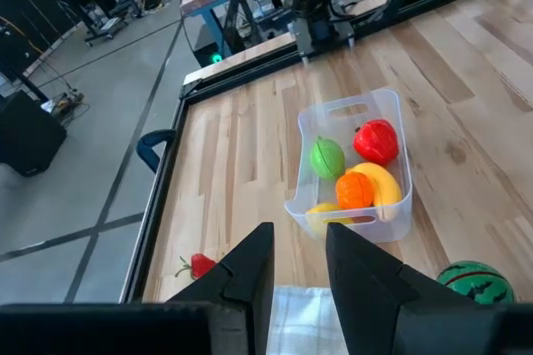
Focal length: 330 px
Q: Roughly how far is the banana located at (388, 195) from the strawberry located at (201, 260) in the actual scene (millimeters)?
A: Approximately 262 mm
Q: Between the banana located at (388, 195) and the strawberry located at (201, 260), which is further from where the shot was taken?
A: The strawberry
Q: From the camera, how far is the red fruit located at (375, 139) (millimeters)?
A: Approximately 422 mm
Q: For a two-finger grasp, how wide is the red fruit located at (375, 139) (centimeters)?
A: Approximately 5.9 cm
